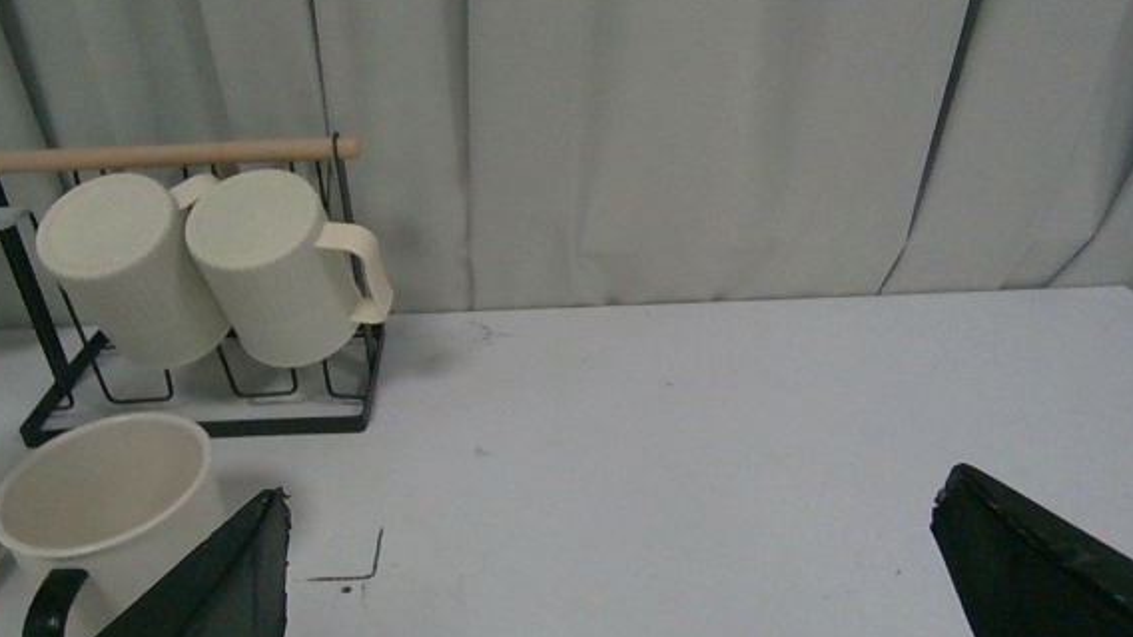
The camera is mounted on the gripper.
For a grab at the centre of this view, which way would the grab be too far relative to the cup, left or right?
right
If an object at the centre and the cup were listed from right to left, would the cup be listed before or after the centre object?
after
